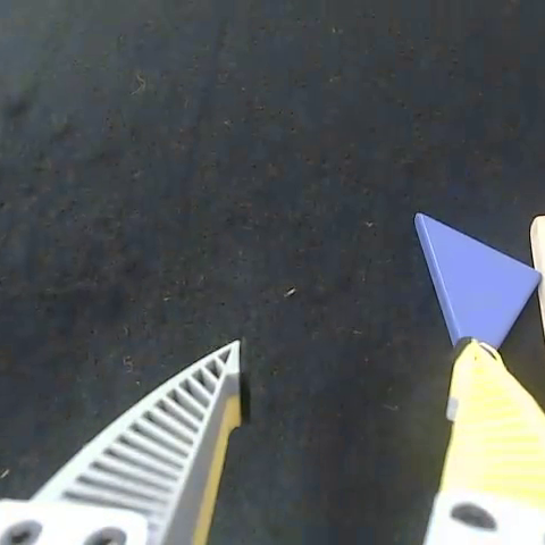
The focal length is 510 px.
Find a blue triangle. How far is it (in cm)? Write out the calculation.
Location: (477, 285)
Opposite edges: (443, 316), (480, 242)
Span in pixels = sqrt((480 - 443)^2 + (316 - 242)^2) = 83 px
Actual span ≈ 3.0 cm
Distance from the camera = focal length * actual span / span in pixels = 510 * 3.0 / 83 = 18.4 cm
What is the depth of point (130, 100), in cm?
25.3
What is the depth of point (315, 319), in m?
0.183
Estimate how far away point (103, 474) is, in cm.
8.8
